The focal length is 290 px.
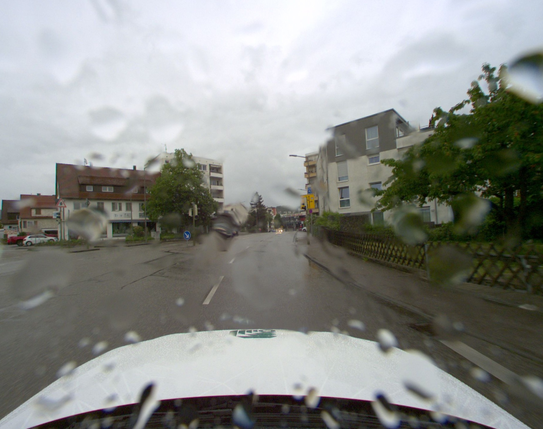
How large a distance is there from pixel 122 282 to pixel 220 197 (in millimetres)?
57566

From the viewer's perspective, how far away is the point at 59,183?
135 ft

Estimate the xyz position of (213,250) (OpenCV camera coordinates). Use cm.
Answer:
(-362, 221, 1718)

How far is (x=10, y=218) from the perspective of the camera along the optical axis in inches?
2609

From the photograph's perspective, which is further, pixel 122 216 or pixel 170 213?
pixel 122 216

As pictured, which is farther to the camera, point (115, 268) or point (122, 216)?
point (122, 216)

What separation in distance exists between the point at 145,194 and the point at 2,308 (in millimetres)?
46792

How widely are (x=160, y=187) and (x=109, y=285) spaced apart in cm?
3432

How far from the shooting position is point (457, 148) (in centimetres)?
998

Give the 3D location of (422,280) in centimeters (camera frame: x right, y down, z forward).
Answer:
(349, 154, 697)

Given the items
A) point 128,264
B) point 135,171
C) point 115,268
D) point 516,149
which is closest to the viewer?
point 516,149

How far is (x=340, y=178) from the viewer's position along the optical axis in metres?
32.2

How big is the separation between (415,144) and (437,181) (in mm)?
1480

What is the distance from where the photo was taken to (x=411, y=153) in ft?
34.4

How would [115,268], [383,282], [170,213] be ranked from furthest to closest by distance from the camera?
[170,213] → [115,268] → [383,282]

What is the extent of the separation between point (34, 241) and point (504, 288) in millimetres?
48749

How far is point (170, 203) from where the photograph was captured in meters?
41.8

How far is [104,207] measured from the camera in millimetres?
43526

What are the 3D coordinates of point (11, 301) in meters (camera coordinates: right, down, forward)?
(-5.66, 1.87, 5.69)

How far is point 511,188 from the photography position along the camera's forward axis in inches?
420

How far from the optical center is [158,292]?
633 cm

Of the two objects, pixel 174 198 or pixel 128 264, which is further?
pixel 174 198

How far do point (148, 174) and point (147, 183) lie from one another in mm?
3419
